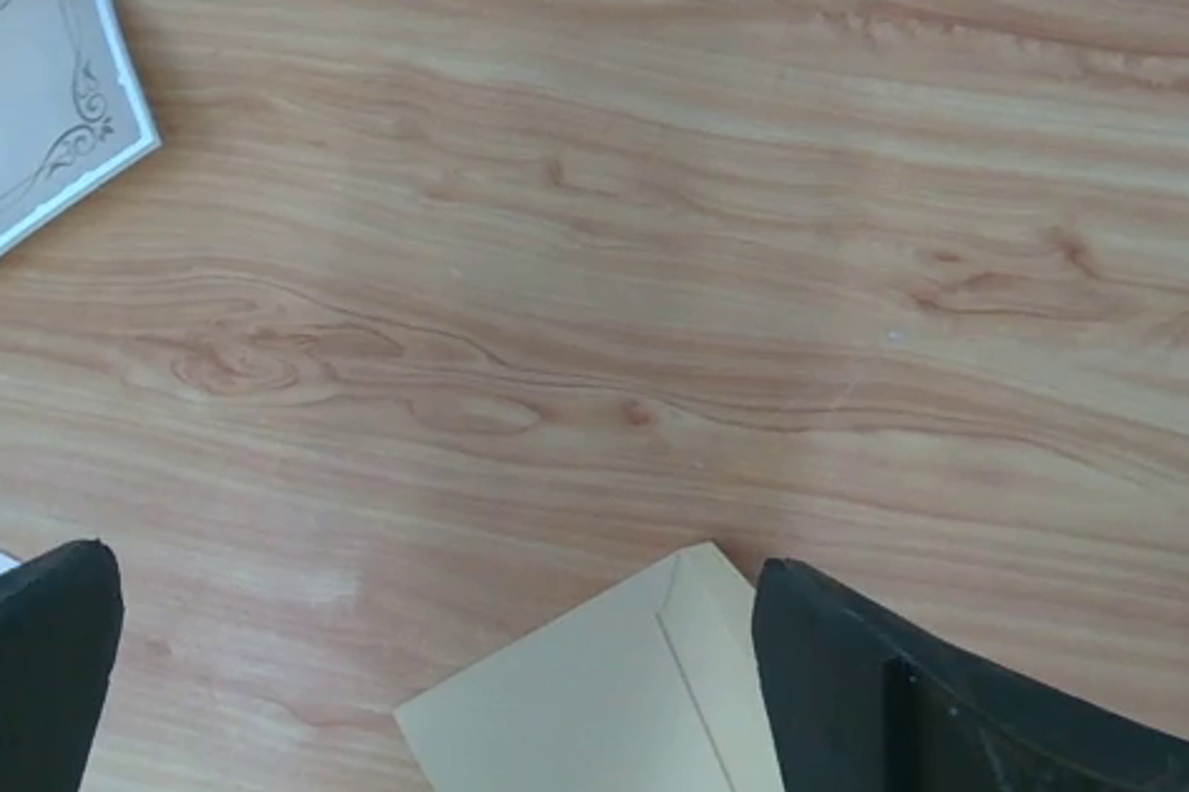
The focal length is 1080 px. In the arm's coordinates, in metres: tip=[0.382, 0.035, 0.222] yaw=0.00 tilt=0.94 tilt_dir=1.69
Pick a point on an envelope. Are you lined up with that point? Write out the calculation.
Envelope: pixel (591, 742)
Where the gripper would land if lowered straight down: (566, 531)
Offset right in the picture ≈ 0.007 m
Offset up in the picture ≈ -0.068 m
Picture right, in the arm's axes = (cos(yaw), sin(yaw)) = (cos(0.00), sin(0.00)) = (1.000, 0.000)
Picture up, in the arm's axes = (-sin(yaw), cos(yaw)) = (0.000, 1.000)
Move = offset right * picture right + offset up * picture up = 0.007 * (1.000, 0.000) + (-0.068) * (0.000, 1.000) = (0.007, -0.068) m
New position = tip + move = (0.382, 0.035) + (0.007, -0.068) = (0.389, -0.033) m
Length of the move = sqrt(0.007^2 + (-0.068)^2) = 0.068 m
Lined up (within 0.02 m)? 0.068 >= 0.02, so no
